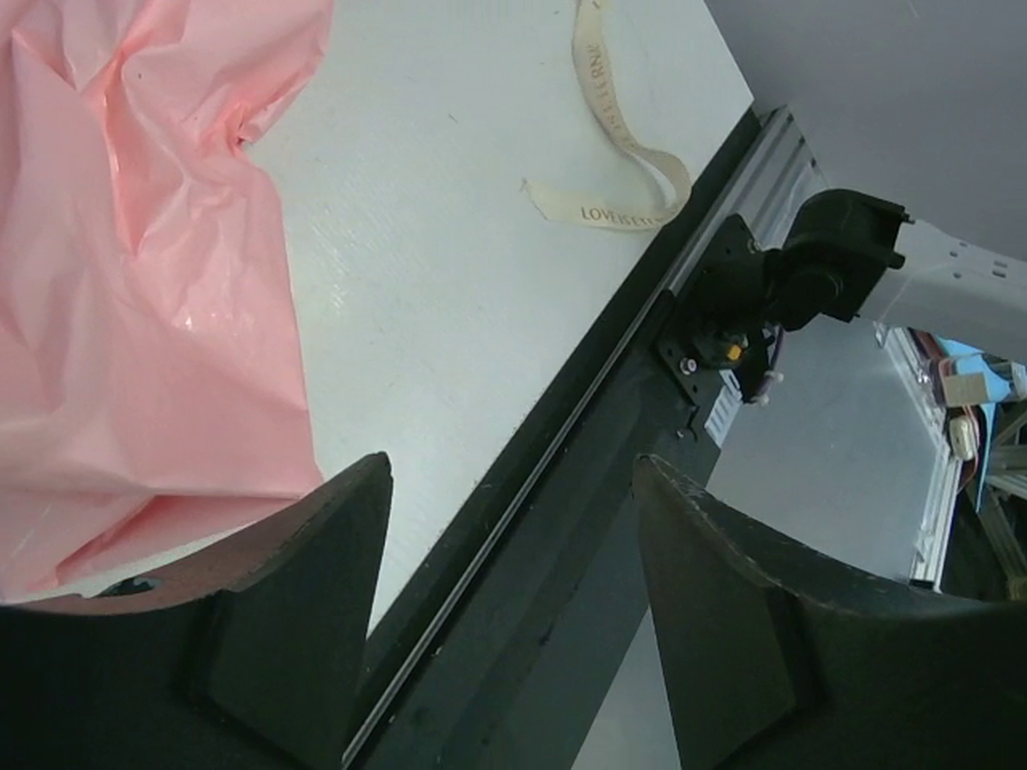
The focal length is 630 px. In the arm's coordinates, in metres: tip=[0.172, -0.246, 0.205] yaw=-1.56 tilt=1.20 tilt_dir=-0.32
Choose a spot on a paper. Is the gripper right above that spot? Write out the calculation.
Paper: pixel (145, 271)
Spot straight below the gripper: (252, 492)
Gap right in the picture ~ -0.061 m
Gap up in the picture ~ 0.077 m
Picture right, in the arm's axes = (cos(yaw), sin(yaw)) = (cos(-1.56), sin(-1.56)) = (0.011, -1.000)
Picture up, in the arm's axes = (-sin(yaw), cos(yaw)) = (1.000, 0.011)
Move = gap right * picture right + gap up * picture up = -0.061 * (0.011, -1.000) + 0.077 * (1.000, 0.011) = (0.076, 0.062) m
Goal = tip + move = (0.172, -0.246) + (0.076, 0.062) = (0.248, -0.184) m
Distance to move = sqrt(0.076**2 + 0.062**2) = 0.098 m
Lined up (within 0.02 m)? 0.098 >= 0.02, so no
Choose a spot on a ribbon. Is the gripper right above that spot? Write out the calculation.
Ribbon: pixel (618, 122)
Spot straight below the gripper: (252, 492)
Gap right in the picture ~ 0.253 m
Gap up in the picture ~ 0.296 m
Picture right, in the arm's axes = (cos(yaw), sin(yaw)) = (cos(-1.56), sin(-1.56)) = (0.011, -1.000)
Picture up, in the arm's axes = (-sin(yaw), cos(yaw)) = (1.000, 0.011)
Move = gap right * picture right + gap up * picture up = 0.253 * (0.011, -1.000) + 0.296 * (1.000, 0.011) = (0.299, -0.250) m
Goal = tip + move = (0.172, -0.246) + (0.299, -0.250) = (0.471, -0.496) m
Distance to move = sqrt(0.299**2 + (-0.250)**2) = 0.390 m
Lined up (within 0.02 m)? 0.390 >= 0.02, so no
